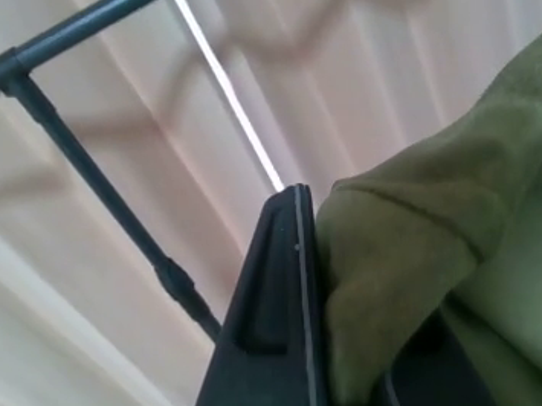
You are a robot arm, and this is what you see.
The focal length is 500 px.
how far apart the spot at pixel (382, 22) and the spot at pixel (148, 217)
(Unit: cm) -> 44.0cm
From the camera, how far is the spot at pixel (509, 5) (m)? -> 0.706m
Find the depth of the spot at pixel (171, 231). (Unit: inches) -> 31.7in
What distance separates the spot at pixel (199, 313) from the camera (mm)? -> 651mm
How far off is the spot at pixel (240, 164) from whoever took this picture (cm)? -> 74.2cm
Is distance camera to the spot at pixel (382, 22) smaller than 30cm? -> no
